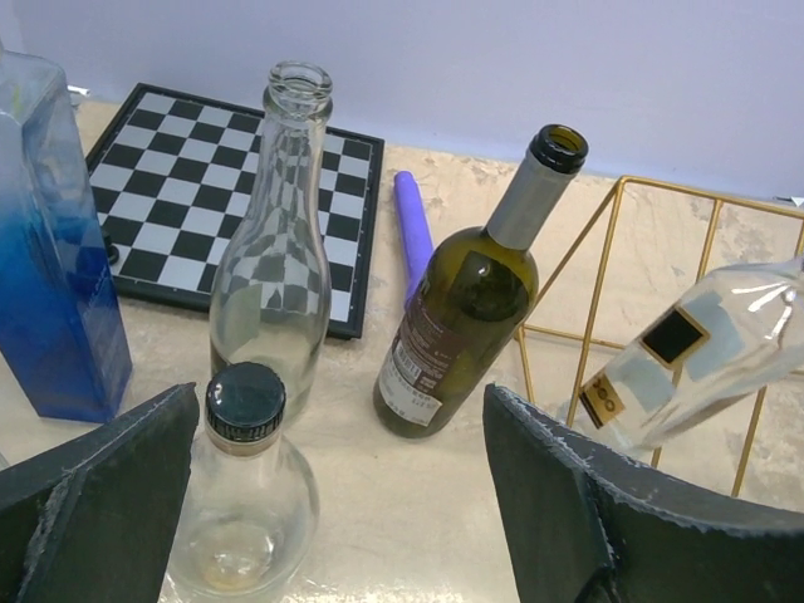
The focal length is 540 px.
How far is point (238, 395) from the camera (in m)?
0.188
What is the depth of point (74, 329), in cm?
32.5
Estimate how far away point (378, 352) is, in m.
0.520
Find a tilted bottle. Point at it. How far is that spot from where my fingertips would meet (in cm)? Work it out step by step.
Where the fingertips would meet: at (339, 395), depth ≈ 14.8 cm
Tilted bottle: at (707, 346), depth ≈ 32.9 cm
Ahead = object depth - fingertip depth = 32.9 - 14.8 = 18.1 cm
Right of the fingertips ≈ 21.6 cm
Down from the fingertips ≈ 0.0 cm
Straight-line distance = √(ahead² + right² + down²) = √(18.1² + 21.6² + 0.0²) = 28.2 cm
